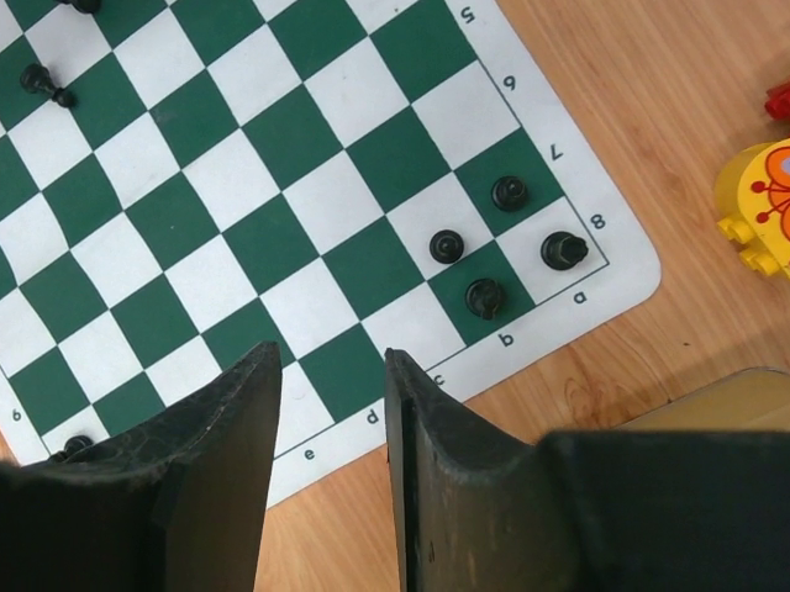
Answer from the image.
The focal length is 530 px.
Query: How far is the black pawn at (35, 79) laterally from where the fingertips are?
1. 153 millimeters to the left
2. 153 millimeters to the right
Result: 1
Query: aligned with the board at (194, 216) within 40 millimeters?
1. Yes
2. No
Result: 2
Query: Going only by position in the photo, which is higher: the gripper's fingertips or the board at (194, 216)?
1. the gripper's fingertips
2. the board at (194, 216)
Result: 2
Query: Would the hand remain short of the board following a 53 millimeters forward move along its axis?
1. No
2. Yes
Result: 2
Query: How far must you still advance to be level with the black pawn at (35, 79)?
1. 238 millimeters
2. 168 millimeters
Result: 2
